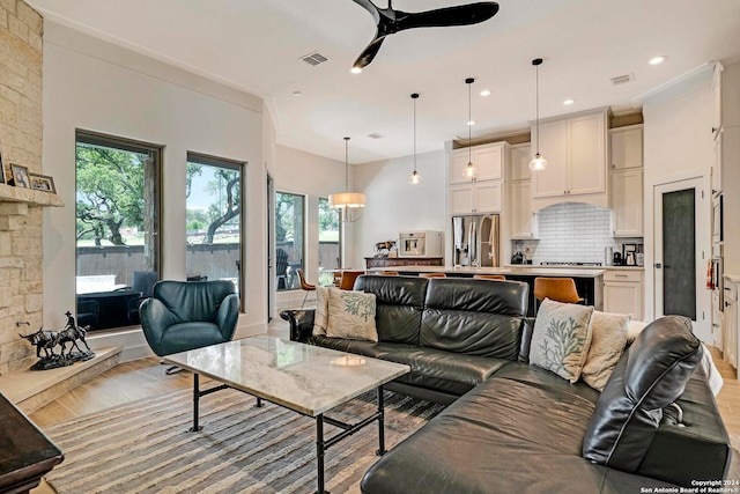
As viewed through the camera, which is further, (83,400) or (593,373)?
(83,400)

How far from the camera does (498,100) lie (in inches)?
211

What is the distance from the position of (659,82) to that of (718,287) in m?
2.53

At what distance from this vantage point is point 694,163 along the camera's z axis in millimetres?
4676

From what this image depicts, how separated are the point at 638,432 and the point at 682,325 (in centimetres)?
64

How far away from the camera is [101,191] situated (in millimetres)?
4070

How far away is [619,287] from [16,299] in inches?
272

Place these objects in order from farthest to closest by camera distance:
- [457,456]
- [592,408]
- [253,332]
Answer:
[253,332], [592,408], [457,456]

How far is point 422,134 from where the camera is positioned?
699 centimetres

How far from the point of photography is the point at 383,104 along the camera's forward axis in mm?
5551

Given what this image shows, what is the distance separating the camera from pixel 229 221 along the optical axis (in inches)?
203

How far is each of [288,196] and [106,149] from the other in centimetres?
403

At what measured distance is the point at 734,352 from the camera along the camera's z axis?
3592 mm

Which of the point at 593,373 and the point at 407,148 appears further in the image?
the point at 407,148

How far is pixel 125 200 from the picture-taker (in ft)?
13.9

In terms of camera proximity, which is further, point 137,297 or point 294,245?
point 294,245

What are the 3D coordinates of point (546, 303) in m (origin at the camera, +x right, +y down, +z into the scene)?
(1.18, 0.38, 2.61)

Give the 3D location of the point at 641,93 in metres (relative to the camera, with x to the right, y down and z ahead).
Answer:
(3.56, -2.02, 5.12)

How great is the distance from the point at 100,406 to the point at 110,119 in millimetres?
2765

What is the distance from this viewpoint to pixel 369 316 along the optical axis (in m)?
3.36

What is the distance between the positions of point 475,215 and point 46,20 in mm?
6076

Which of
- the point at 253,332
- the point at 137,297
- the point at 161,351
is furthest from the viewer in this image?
the point at 253,332

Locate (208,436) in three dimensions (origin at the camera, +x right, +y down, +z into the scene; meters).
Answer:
(-0.99, 1.17, 2.41)
